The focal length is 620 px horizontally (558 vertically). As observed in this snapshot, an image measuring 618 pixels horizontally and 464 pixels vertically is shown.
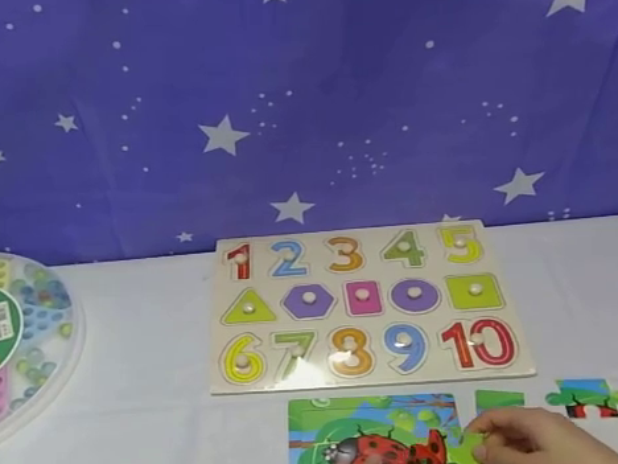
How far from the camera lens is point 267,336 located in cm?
59.2

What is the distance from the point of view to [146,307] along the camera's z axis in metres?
0.625

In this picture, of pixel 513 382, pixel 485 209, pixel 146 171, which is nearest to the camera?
pixel 513 382

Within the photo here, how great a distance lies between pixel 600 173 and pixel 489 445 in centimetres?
36.7

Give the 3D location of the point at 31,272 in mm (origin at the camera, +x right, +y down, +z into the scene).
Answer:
(-306, 48, 665)

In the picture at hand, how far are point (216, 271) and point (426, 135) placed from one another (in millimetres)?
264

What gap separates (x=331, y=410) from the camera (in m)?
0.534

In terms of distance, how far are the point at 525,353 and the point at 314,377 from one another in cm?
19.6

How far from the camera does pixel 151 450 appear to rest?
0.509m

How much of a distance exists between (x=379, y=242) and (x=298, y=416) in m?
0.245

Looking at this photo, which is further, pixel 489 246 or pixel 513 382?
pixel 489 246

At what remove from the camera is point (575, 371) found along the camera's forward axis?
1.828ft

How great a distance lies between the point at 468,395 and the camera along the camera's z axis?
541 mm

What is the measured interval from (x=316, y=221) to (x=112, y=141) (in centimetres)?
23.4

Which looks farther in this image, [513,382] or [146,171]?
[146,171]

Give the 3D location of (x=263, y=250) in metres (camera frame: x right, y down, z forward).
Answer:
(-0.051, 0.023, 0.686)

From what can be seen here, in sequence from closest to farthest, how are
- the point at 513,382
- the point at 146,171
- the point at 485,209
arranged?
the point at 513,382 < the point at 146,171 < the point at 485,209

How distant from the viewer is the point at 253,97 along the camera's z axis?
56.7 centimetres

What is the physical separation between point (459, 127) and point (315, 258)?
202 millimetres

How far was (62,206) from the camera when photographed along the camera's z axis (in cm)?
65.9

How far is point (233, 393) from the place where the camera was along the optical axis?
1.804ft

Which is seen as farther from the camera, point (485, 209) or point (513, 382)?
point (485, 209)

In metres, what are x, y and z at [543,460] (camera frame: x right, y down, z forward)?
(0.163, 0.175, 0.420)
